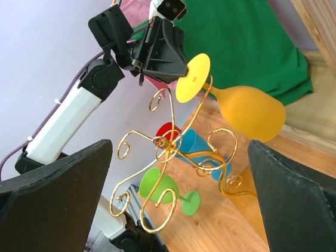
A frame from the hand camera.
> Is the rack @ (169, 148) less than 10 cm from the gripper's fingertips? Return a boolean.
False
